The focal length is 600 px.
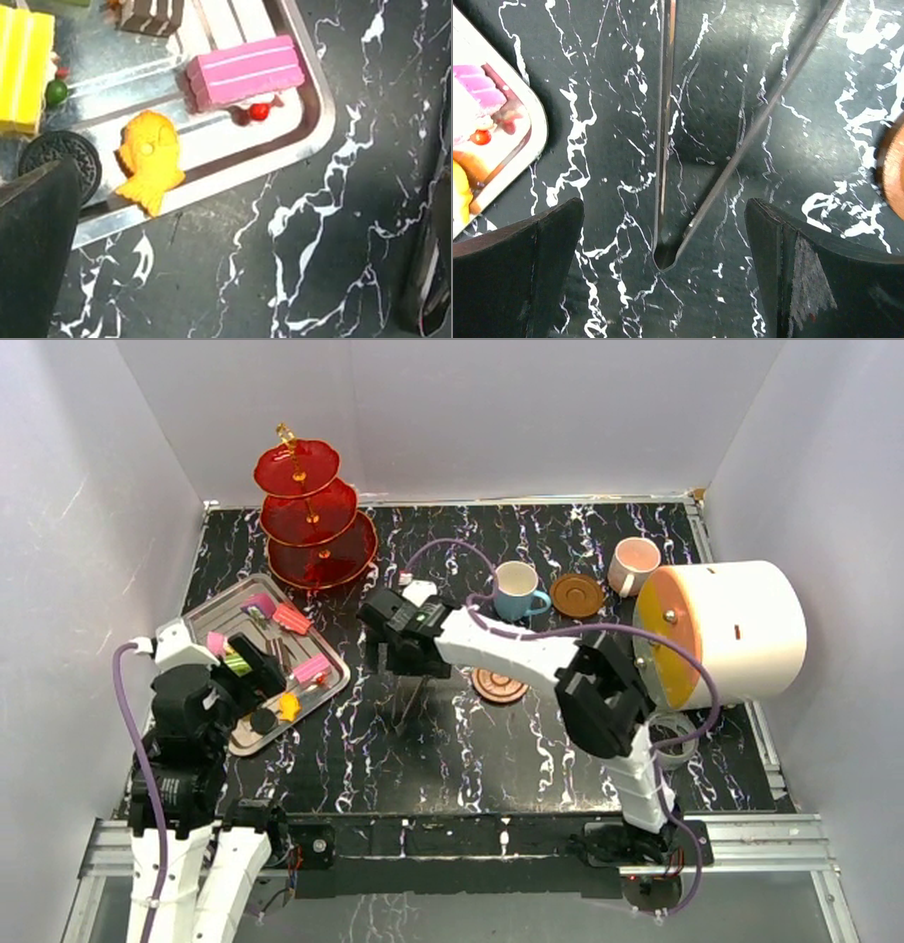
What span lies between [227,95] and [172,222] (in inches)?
3.29

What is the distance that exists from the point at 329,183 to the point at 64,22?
19.9 cm

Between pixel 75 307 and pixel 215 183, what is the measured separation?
105 millimetres

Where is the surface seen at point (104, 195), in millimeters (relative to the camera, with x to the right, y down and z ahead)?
(-70, 15, 357)

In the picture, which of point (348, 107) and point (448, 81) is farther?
point (448, 81)

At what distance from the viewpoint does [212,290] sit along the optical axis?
1.212ft

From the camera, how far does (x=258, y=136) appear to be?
39.1 centimetres

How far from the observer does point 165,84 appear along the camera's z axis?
377mm

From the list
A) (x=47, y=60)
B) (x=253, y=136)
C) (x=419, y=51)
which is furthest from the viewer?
(x=419, y=51)

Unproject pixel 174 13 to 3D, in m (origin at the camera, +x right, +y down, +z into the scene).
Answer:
(-0.031, -0.096, 0.361)

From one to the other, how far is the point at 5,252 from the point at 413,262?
1.122ft

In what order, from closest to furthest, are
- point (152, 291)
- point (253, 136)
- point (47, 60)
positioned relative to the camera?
point (47, 60)
point (152, 291)
point (253, 136)

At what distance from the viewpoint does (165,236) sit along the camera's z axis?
366 mm

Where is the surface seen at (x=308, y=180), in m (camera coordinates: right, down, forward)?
(0.056, 0.007, 0.397)

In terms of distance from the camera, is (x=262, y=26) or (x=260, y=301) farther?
(x=262, y=26)

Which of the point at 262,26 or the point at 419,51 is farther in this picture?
the point at 419,51

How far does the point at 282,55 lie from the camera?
0.372 metres

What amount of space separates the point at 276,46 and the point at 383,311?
188mm

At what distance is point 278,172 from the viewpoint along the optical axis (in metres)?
0.392

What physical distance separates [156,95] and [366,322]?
0.199 meters

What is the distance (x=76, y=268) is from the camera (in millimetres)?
349

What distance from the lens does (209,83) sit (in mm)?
356

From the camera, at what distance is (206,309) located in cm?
36.7
